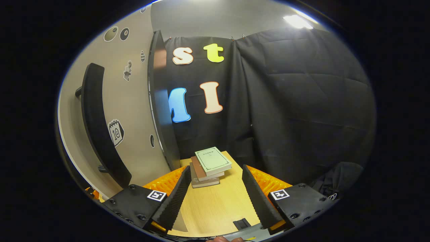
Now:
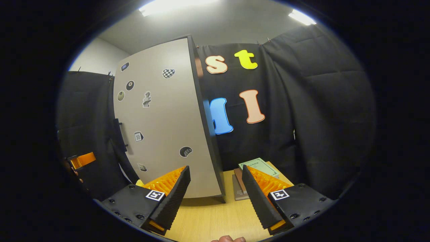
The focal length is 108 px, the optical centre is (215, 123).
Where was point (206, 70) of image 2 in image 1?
[171, 61]
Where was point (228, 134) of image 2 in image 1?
[186, 122]
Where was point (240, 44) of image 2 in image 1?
[213, 37]
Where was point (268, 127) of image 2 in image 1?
[226, 118]
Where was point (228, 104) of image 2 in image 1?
[188, 93]
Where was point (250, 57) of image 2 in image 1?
[218, 51]
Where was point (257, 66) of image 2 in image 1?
[223, 60]
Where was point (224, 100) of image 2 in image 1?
[184, 90]
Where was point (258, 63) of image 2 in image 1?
[226, 57]
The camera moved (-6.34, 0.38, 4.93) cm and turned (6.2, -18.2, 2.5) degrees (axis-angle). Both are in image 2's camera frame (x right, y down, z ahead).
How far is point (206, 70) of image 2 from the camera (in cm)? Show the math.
Match in image 1: (171, 61)
Lens distortion: too large to triangulate
Depth ≈ 80.4 cm
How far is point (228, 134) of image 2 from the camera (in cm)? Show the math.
Match in image 1: (186, 122)
Lens distortion: small
Corrected for the turn = (186, 122) rotated by (-6.2, 18.2, -2.5) degrees = (221, 134)
Shift in x = 221 − 228 = -7 px, too small to triangulate
Depth ≈ 84.3 cm
